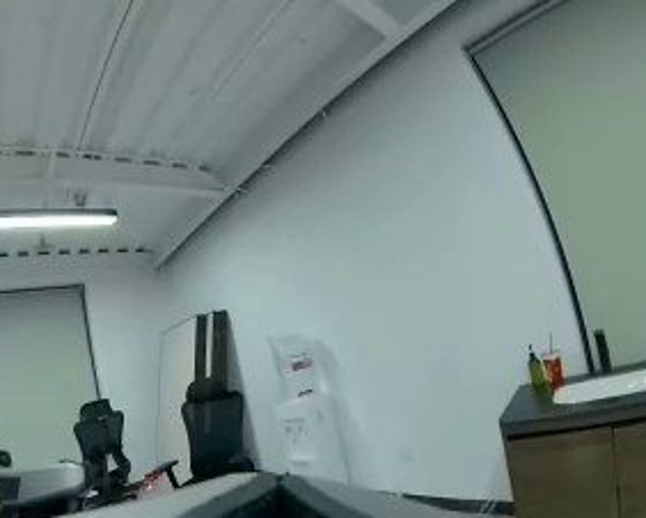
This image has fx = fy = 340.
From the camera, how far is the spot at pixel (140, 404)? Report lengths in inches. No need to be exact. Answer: 135in
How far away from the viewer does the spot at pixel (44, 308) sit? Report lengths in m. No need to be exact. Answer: 3.12m
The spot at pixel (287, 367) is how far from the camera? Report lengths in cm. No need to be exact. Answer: 222cm
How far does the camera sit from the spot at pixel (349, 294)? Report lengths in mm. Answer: 2249mm
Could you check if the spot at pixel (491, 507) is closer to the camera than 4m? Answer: yes
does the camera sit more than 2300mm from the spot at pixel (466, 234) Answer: no
